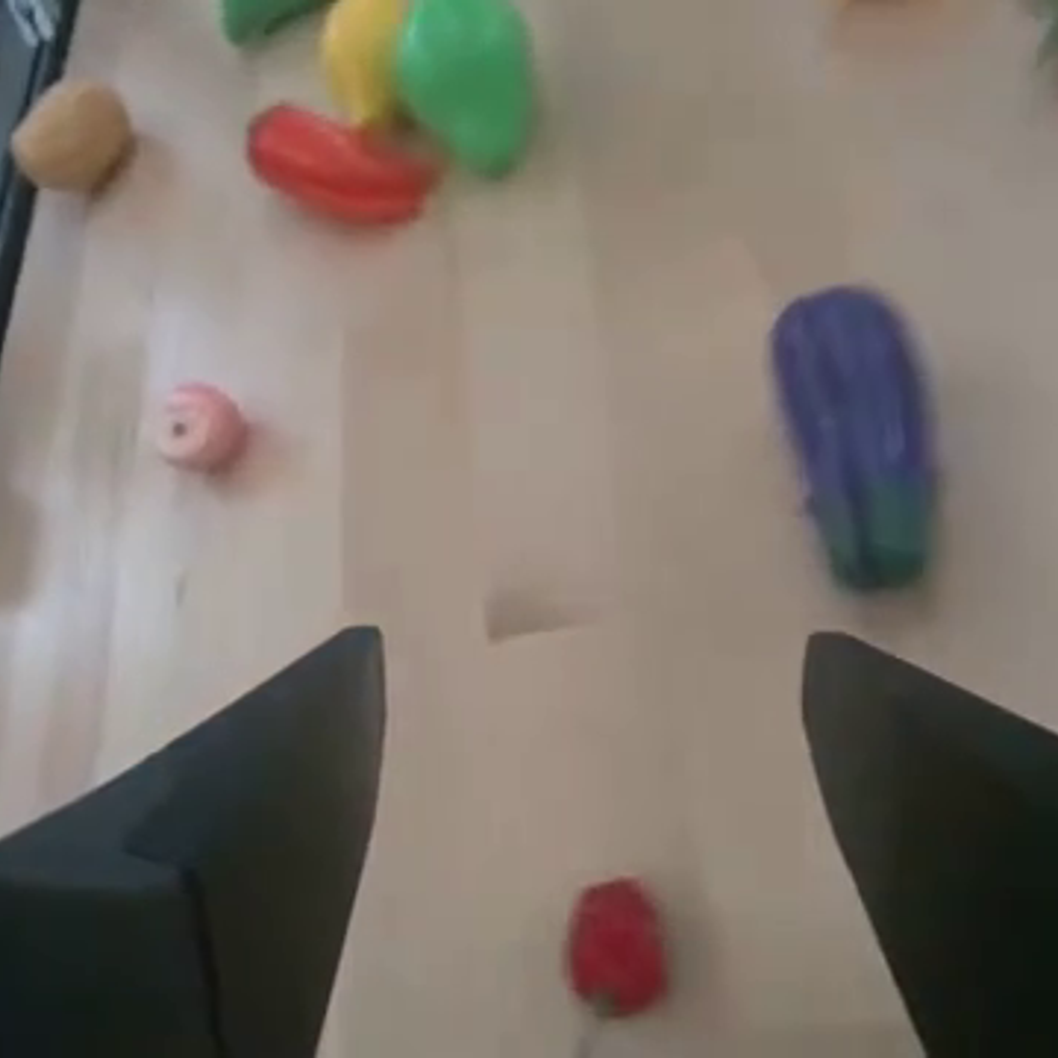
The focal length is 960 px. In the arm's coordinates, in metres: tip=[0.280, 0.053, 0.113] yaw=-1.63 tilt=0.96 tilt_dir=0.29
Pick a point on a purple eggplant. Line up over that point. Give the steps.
Purple eggplant: pixel (850, 380)
Where the gripper would land: (813, 861)
Offset right in the image ≈ 0.029 m
Offset up in the image ≈ 0.096 m
Image right, in the arm's axes = (cos(yaw), sin(yaw)) = (cos(-1.63), sin(-1.63)) = (-0.059, -0.998)
Image up, in the arm's axes = (-sin(yaw), cos(yaw)) = (0.998, -0.059)
Move = offset right × image right + offset up × image up = 0.029 × (-0.059, -0.998) + 0.096 × (0.998, -0.059) = (0.094, -0.035) m
Goal = tip + move = (0.280, 0.053) + (0.094, -0.035) = (0.374, 0.018) m
Length of the move = √(0.094² + (-0.035)²) = 0.100 m
Lined up already (within 0.02 m)? 0.100 ≥ 0.02, so no
